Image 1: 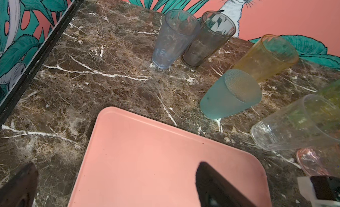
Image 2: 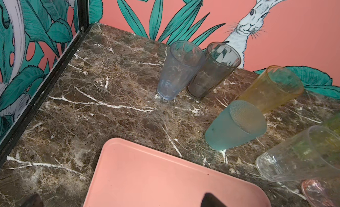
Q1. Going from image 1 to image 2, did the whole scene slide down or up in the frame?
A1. down

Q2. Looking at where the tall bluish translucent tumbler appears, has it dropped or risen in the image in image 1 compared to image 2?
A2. risen

